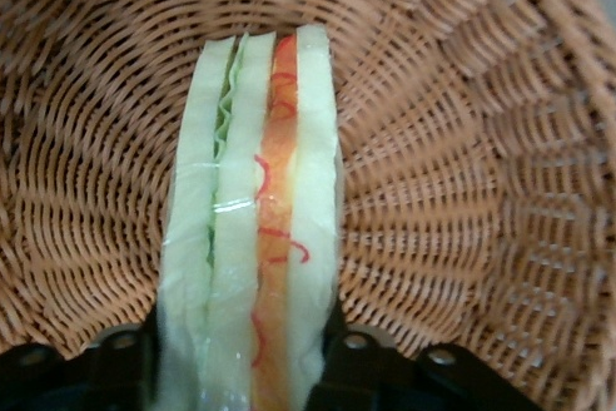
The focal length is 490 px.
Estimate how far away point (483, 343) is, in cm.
20.9
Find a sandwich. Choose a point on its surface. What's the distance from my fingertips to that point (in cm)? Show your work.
Where the fingertips would meet: pixel (254, 300), depth ≈ 16.3 cm
Sandwich: pixel (251, 226), depth ≈ 13.8 cm
Ahead = object depth - fingertip depth = 13.8 - 16.3 = -2.5 cm
Right of the fingertips ≈ 0.1 cm
Down from the fingertips ≈ -2.9 cm
Distance = √(ahead² + right² + down²) = √((-2.5)² + 0.1² + (-2.9)²) = 3.8 cm
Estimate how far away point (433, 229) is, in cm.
21.0
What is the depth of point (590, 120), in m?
0.16
